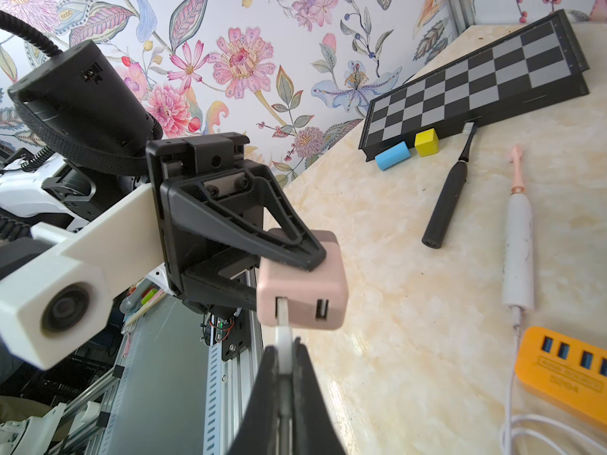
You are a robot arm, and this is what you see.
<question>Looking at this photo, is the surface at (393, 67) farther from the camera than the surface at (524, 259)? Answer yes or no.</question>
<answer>yes</answer>
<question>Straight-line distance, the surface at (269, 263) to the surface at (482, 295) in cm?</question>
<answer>29.7</answer>
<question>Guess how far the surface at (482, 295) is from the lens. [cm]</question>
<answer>30.8</answer>
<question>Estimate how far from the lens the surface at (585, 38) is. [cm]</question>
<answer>40.8</answer>
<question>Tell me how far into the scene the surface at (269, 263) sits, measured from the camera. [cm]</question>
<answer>11.5</answer>
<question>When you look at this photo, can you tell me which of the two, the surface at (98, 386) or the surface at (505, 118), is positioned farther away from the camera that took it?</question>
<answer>surface at (98, 386)</answer>
